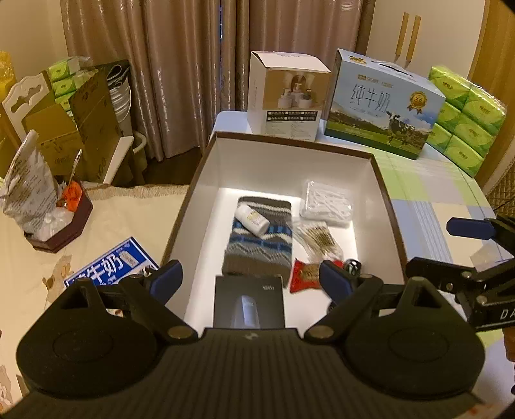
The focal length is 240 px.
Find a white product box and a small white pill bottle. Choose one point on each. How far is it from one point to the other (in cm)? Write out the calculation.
White product box: pixel (288, 97), depth ≈ 41.8 cm
Small white pill bottle: pixel (251, 219), depth ≈ 33.0 cm
Difference across the image ≈ 23.3 cm
Depth difference = 41.8 - 33.0 = 8.8 cm
Straight-line distance = √(difference across the image² + depth difference²) = √(23.3² + 8.8²) = 24.9 cm
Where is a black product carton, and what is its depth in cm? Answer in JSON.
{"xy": [249, 301], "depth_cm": 24.9}
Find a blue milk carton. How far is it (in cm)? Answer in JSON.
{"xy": [111, 263], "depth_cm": 48.9}
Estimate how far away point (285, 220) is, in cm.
35.8
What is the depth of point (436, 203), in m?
0.428
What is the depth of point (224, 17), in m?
0.945
